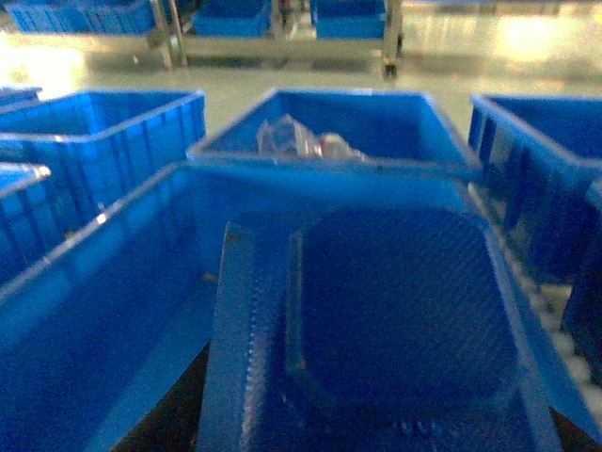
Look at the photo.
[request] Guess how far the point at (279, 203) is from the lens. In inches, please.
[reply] About 17.8 inches from the camera.
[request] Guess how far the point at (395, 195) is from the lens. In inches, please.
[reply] About 16.8 inches from the camera.
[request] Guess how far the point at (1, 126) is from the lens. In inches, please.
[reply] About 28.3 inches from the camera.
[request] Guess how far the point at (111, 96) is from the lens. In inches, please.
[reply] About 36.0 inches from the camera.
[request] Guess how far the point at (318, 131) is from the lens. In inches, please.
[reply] About 34.4 inches from the camera.
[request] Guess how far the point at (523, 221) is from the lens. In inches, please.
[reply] About 21.4 inches from the camera.
